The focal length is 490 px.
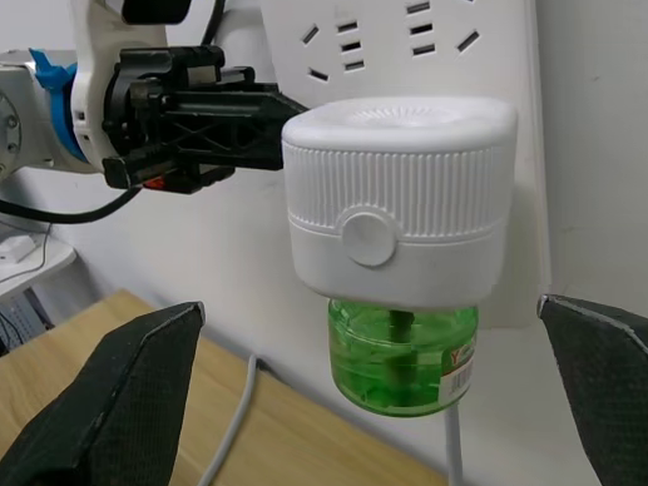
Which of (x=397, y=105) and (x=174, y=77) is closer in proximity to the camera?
(x=397, y=105)

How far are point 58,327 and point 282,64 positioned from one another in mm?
622

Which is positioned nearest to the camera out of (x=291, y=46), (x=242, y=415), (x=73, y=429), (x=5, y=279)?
(x=73, y=429)

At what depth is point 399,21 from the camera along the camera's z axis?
159 mm

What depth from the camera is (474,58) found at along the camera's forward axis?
15.4 centimetres

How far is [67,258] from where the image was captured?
0.898 m

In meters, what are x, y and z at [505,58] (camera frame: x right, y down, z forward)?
(0.055, -0.056, 0.150)

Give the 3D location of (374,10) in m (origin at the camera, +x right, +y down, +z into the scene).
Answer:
(0.016, -0.076, 0.162)

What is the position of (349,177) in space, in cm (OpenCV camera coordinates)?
(0.5, -1.3, 10.0)

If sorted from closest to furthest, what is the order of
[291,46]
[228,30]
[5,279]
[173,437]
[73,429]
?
[73,429], [173,437], [291,46], [228,30], [5,279]

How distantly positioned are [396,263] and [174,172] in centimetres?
13.3

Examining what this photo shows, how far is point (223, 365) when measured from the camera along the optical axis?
1.690 feet

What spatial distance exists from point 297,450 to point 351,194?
35.9cm

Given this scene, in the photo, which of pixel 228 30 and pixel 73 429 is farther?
pixel 228 30

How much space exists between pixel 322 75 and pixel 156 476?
147 millimetres

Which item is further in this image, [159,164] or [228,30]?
[228,30]

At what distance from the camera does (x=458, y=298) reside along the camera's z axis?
10.5cm

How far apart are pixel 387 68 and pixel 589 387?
0.397ft

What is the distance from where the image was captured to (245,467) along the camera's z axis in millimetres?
403

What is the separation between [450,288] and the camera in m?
0.103

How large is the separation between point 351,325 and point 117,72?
153 millimetres

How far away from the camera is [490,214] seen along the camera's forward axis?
0.329ft

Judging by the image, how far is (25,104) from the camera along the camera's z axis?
0.777 feet
